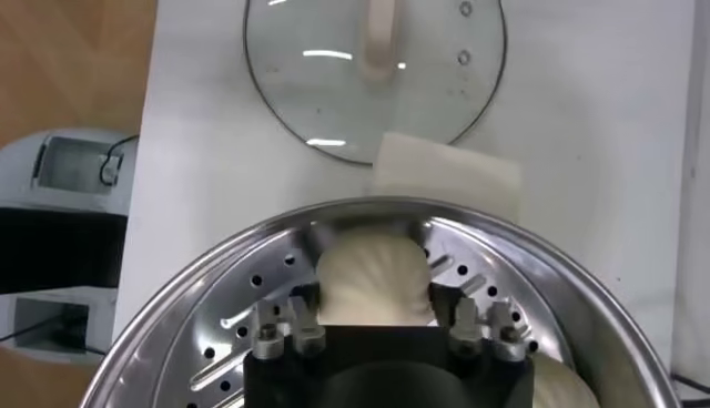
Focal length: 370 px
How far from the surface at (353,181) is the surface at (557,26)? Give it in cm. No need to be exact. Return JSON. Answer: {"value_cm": 29}
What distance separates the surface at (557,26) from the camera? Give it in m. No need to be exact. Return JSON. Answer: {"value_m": 0.41}
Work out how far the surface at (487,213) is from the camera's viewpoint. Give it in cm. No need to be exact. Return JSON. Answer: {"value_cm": 19}
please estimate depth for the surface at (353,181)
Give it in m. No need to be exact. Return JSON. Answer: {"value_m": 0.39}
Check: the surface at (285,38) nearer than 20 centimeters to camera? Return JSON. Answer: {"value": false}
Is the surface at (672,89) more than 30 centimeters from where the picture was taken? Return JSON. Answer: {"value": true}
